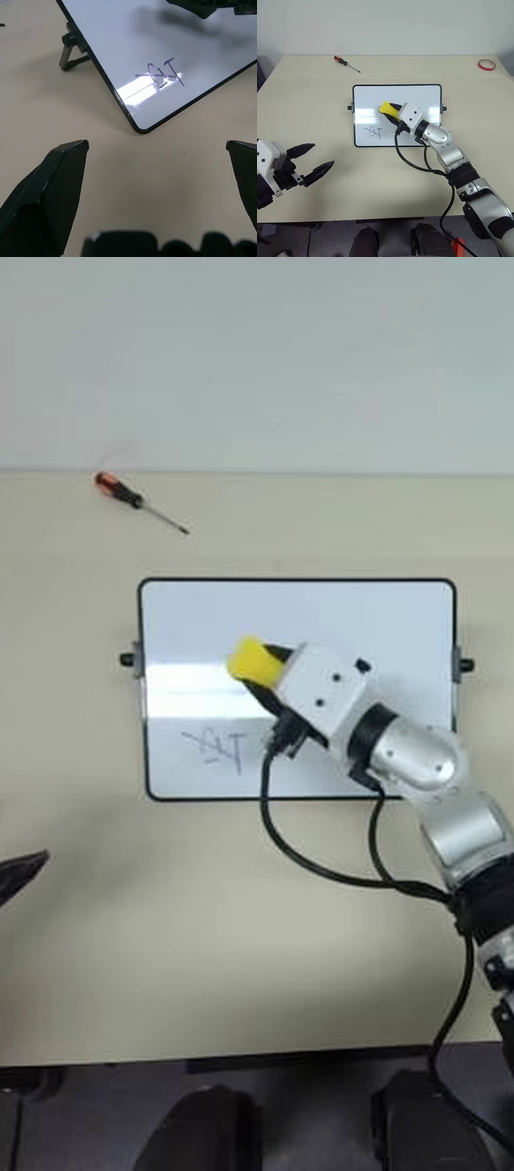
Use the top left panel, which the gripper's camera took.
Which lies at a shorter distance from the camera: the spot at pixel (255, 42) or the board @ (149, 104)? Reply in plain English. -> The board @ (149, 104) sits closer.
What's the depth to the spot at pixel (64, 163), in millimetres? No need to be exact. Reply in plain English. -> 75 mm or so.
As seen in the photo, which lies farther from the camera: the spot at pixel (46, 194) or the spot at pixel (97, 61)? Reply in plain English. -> That's the spot at pixel (97, 61).
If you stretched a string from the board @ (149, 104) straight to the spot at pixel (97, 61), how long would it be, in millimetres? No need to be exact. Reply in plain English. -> Just about 75 mm.
